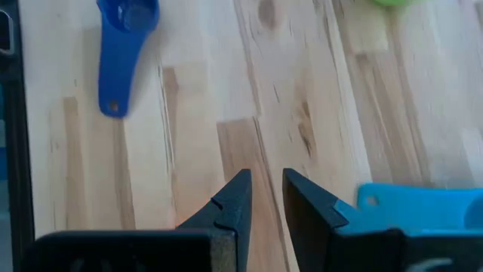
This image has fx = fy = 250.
Consider two statements: the light blue handle @ [423, 208] is to the right of the dark blue cup @ [124, 31], and the light blue handle @ [423, 208] is to the left of the dark blue cup @ [124, 31]. Which statement fails, the second claim or the first claim?
=> The second claim
In standard image coordinates, where y grows downward, which of the light blue handle @ [423, 208] or the dark blue cup @ [124, 31] has the larger y value?
=> The light blue handle
If the arm carries something sideways from the light blue handle @ [423, 208] to the dark blue cup @ [124, 31], which direction does it move across the picture, right or left?
=> Left
